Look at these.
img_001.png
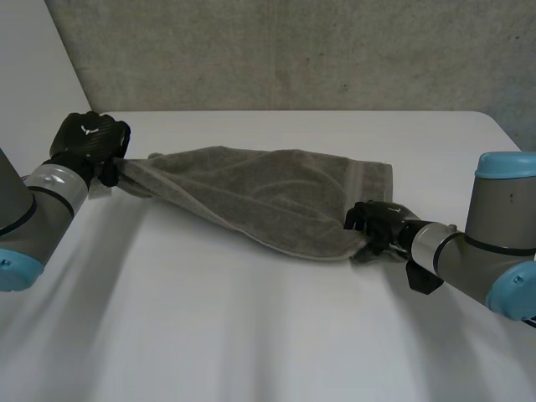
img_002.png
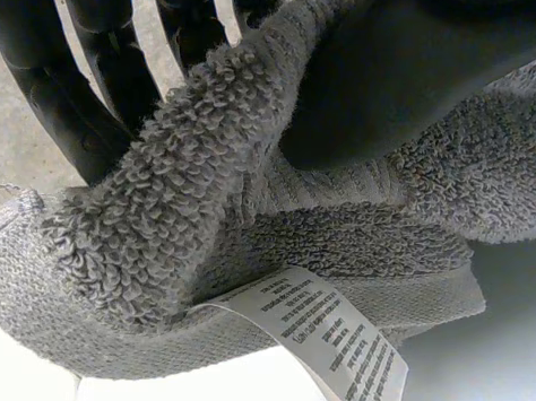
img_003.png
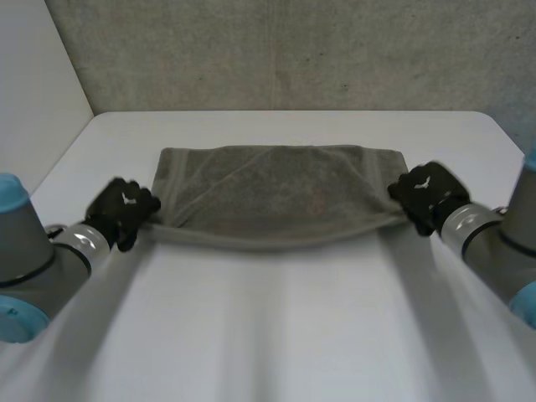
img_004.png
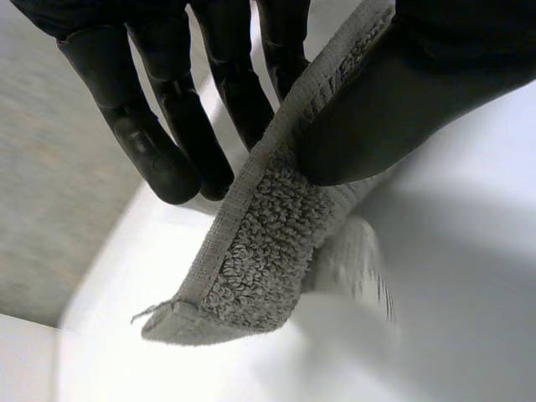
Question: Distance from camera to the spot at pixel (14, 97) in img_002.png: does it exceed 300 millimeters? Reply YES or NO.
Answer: YES

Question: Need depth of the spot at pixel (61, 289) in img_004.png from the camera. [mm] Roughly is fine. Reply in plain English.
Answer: About 568 millimeters from the camera.

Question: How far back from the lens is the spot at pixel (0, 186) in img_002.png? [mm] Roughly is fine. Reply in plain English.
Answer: About 530 millimeters.

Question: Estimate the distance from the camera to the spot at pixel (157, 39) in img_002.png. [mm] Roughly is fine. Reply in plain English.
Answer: Roughly 566 millimeters from the viewpoint.

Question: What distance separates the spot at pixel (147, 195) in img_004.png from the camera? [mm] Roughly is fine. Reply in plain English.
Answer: The depth is 552 millimeters.

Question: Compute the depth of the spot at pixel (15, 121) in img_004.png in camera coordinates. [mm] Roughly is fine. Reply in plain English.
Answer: It's 500 millimeters away.

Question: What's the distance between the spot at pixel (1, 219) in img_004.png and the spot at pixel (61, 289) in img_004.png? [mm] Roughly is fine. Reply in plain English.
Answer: I get 148 millimeters.

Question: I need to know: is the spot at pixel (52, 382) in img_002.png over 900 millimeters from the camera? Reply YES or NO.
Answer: NO

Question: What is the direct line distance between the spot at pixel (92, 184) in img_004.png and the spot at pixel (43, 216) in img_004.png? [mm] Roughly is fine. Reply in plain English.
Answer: About 91 millimeters apart.

